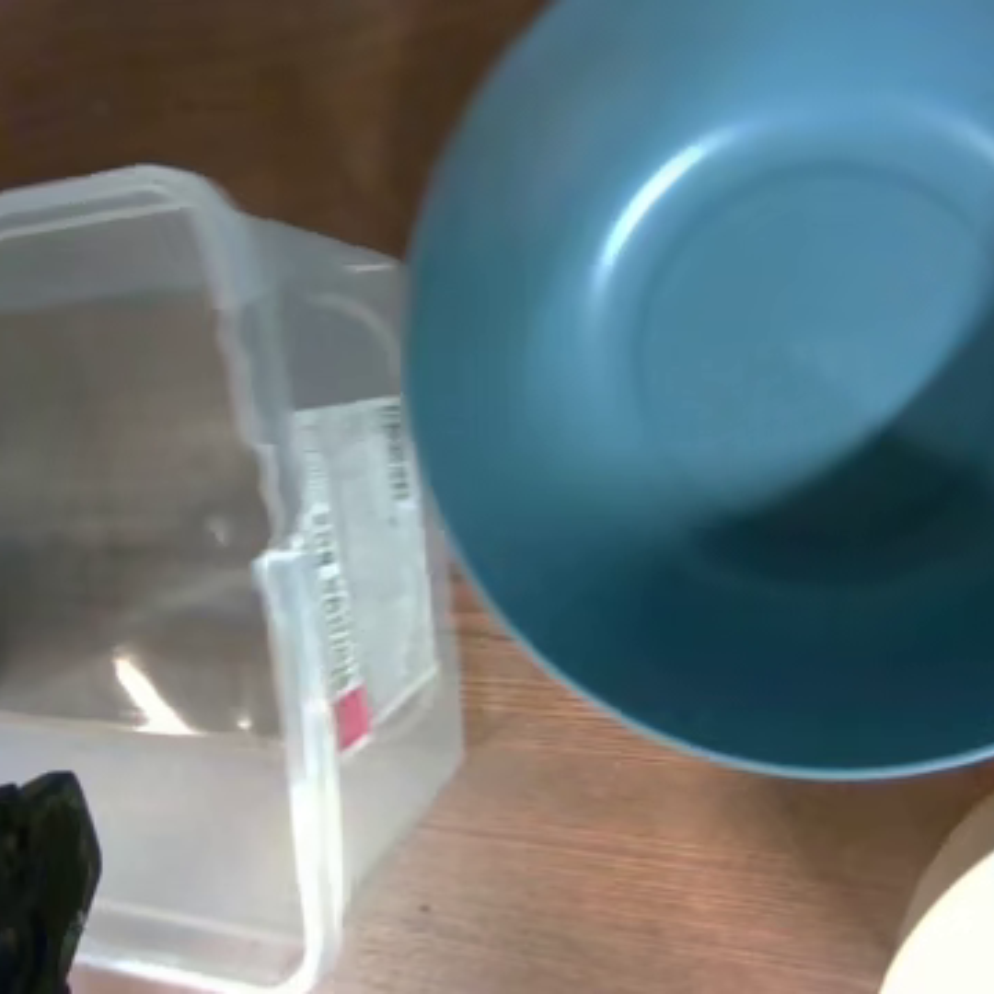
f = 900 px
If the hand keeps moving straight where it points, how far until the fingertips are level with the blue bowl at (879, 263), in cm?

In the gripper's forward direction, the gap from the tips to the blue bowl at (879, 263) measures 15.4 cm.

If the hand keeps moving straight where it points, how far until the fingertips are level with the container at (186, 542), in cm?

In the gripper's forward direction, the gap from the tips to the container at (186, 542) measures 20.9 cm.

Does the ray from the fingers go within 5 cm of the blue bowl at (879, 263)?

no

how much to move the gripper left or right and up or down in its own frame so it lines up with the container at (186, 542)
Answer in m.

The sideways and vertical offset from the gripper's axis to the container at (186, 542) is 0.122 m to the left and 0.076 m down.

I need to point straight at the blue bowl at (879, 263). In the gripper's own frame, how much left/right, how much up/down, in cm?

The sideways and vertical offset from the gripper's axis to the blue bowl at (879, 263) is 8.7 cm to the right and 3.1 cm up.

